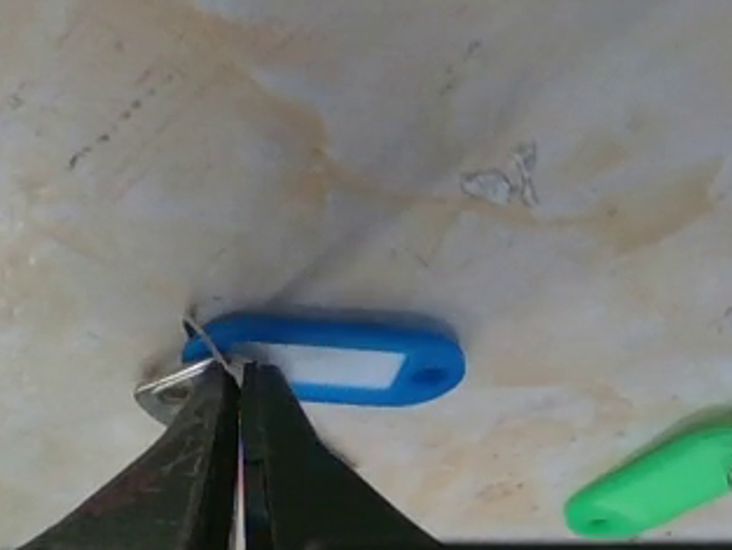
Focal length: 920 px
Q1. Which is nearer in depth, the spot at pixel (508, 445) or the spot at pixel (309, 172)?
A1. The spot at pixel (309, 172)

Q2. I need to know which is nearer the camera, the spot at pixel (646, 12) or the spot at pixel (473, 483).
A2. The spot at pixel (646, 12)

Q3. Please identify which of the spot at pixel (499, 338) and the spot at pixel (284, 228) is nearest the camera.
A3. The spot at pixel (284, 228)

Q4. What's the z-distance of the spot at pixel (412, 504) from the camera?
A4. 20.0 centimeters

